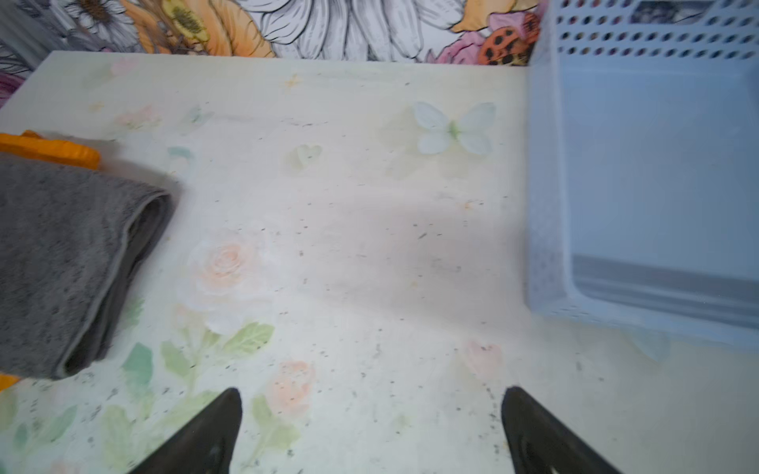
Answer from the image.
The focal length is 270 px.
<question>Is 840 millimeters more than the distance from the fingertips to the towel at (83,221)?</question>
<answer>yes</answer>
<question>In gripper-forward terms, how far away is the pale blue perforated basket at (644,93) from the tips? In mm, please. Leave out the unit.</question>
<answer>293</answer>
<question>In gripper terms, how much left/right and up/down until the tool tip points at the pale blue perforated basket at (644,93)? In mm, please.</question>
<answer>324 right and 102 up</answer>
